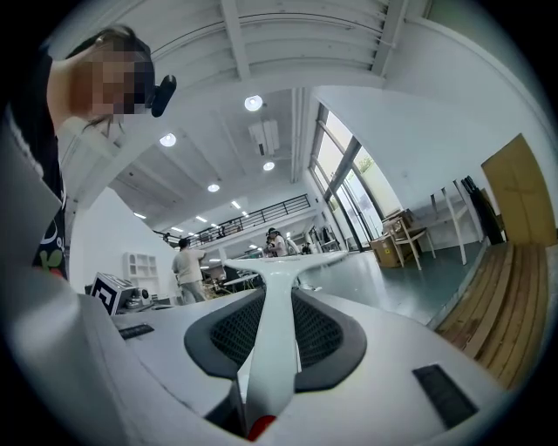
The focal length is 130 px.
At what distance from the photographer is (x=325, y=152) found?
4.151 metres

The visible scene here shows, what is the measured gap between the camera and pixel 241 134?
4374 millimetres

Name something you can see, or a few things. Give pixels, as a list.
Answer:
- white handle (279, 306)

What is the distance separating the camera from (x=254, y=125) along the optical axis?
12.645 ft

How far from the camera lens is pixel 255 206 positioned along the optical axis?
6701 millimetres

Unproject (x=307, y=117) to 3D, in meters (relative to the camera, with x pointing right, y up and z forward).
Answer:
(0.869, 3.325, 3.487)

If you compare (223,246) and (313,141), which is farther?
(223,246)

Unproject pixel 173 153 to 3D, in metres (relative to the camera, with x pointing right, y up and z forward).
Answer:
(-4.202, 2.666, 3.970)

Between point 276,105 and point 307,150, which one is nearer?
point 276,105

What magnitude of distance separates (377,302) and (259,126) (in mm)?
5291

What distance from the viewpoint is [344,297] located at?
146.6 centimetres

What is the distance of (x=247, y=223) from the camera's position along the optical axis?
6.516 meters

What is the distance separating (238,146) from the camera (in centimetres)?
484.3

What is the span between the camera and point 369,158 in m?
2.453

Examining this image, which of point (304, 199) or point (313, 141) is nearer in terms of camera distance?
point (313, 141)

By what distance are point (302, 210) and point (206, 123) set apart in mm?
5365

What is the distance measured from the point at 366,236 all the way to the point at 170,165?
25.511ft

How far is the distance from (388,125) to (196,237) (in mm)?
8355
